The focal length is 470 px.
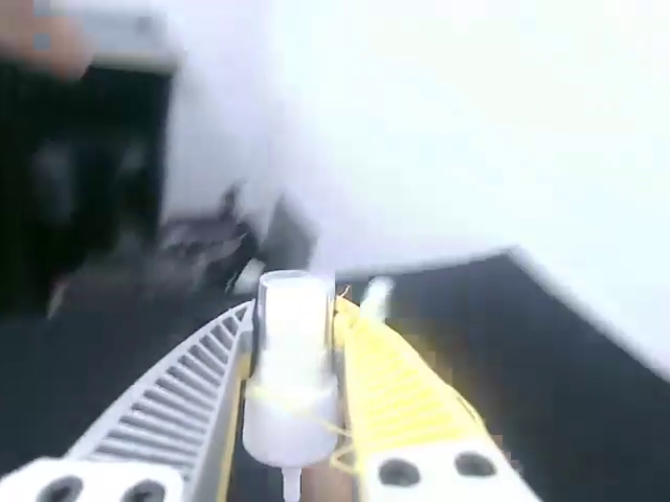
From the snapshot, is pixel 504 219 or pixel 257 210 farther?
pixel 257 210

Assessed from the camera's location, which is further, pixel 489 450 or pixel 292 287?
pixel 292 287

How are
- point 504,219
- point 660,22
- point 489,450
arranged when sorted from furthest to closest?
point 504,219 → point 660,22 → point 489,450

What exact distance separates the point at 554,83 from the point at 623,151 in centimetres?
13.8

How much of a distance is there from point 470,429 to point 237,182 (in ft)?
4.931

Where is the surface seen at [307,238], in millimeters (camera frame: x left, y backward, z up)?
(39, -1245, 14)

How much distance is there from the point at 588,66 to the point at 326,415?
0.681m

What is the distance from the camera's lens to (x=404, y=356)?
110mm

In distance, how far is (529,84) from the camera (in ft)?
2.310

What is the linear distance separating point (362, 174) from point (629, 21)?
1.804 feet

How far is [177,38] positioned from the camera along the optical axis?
1316 millimetres

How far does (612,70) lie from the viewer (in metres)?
0.610

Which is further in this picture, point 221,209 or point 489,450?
point 221,209

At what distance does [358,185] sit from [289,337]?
0.950m

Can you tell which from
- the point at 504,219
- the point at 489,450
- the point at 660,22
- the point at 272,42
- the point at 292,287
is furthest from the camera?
the point at 272,42

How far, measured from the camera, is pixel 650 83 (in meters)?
0.577

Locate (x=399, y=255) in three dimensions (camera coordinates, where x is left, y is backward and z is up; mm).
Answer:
(-160, -981, -23)

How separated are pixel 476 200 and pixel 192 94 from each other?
0.945 meters

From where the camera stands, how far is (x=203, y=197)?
1554mm

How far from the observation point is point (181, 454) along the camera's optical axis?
0.263ft

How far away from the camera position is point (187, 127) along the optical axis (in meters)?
1.437

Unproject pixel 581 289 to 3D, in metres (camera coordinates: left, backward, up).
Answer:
(-0.369, -0.679, -0.064)

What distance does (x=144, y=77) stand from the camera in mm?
1191
